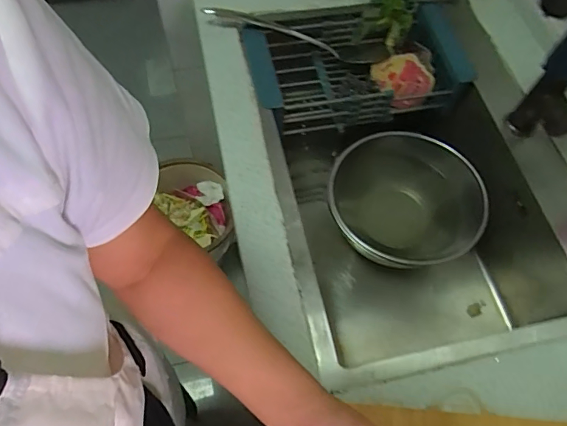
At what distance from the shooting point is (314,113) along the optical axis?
768 mm

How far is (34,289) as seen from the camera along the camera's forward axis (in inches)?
8.26

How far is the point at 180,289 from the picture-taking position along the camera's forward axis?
14.59 inches

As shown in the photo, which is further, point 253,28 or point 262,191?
point 253,28

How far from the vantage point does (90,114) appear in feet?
0.727

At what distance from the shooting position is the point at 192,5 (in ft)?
2.640

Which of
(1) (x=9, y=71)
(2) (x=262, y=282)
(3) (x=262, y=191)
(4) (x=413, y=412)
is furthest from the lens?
(3) (x=262, y=191)

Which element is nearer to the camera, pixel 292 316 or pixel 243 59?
pixel 292 316

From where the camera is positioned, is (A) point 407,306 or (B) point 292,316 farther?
(A) point 407,306

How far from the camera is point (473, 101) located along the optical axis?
74.4cm

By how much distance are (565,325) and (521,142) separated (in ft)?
0.993

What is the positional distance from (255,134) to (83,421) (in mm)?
508

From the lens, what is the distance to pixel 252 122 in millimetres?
686

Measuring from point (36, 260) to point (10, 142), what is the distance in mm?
59

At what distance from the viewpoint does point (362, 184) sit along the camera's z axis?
33.29 inches

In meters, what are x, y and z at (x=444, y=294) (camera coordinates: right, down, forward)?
(0.280, 0.141, 0.759)

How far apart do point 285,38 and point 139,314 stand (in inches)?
23.12

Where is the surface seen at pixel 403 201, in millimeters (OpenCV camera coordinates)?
(224, -21, 815)

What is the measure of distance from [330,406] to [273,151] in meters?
0.387

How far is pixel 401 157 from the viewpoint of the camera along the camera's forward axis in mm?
804

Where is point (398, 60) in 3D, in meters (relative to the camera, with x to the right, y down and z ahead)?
(0.207, -0.275, 0.786)

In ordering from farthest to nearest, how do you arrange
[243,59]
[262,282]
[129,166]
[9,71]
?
[243,59] > [262,282] > [129,166] > [9,71]

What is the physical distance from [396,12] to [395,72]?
114 mm
